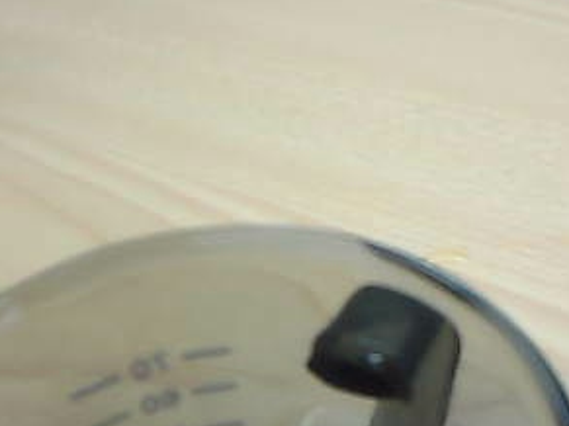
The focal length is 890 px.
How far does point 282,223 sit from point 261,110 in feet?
0.177

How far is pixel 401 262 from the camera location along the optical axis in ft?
0.603

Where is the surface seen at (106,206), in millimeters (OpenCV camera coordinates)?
(-42, -1, 215)

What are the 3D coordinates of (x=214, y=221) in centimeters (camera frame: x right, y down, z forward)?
(-1.6, 0.2, 20.4)

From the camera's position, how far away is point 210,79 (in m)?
0.263

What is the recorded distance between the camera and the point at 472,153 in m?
0.215

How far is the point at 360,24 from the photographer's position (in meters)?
0.283

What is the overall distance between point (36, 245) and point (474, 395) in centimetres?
10.7

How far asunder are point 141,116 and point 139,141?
14 mm

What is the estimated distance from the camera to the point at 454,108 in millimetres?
234

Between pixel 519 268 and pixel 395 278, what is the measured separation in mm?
25

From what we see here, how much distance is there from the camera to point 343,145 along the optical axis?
8.87 inches

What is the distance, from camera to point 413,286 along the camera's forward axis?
178 mm

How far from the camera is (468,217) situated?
7.65 inches

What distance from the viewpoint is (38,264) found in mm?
199

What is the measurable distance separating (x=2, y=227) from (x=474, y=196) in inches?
4.28

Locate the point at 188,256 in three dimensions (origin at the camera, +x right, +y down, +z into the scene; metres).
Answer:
(-0.020, 0.009, 0.192)
